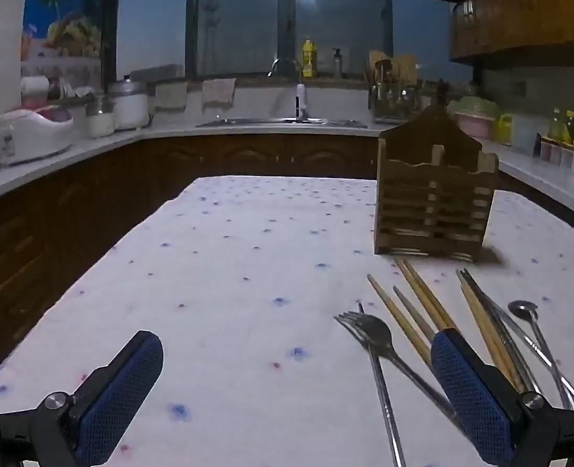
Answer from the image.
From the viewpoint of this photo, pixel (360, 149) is 138.7 cm away.
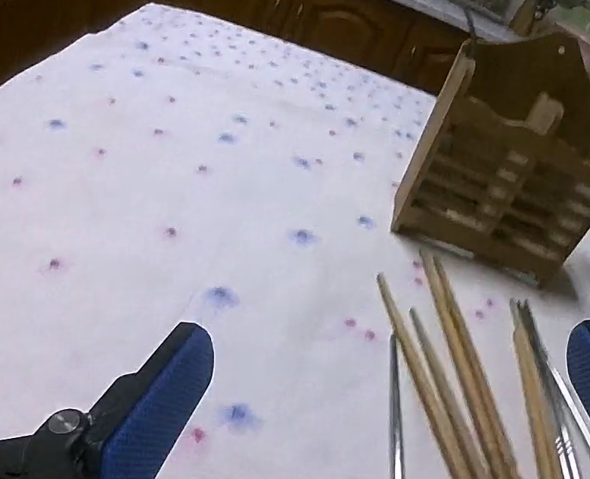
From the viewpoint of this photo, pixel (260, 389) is 21.3 cm away.
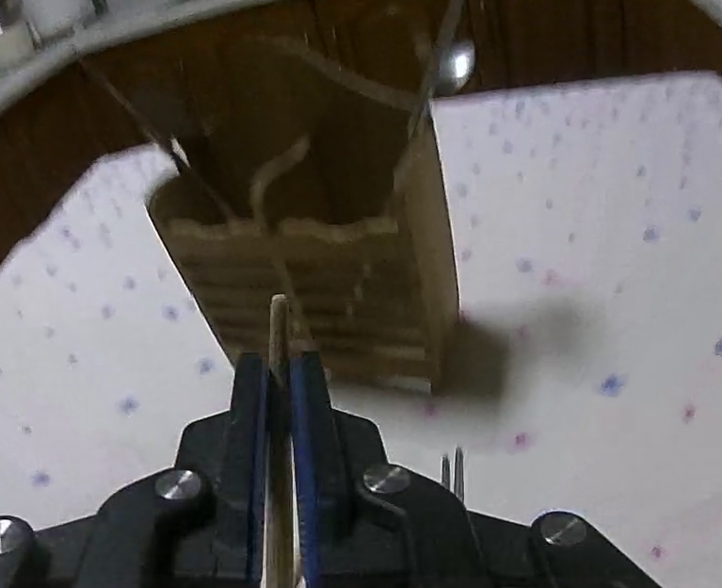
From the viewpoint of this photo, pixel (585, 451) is 27.7 cm away.
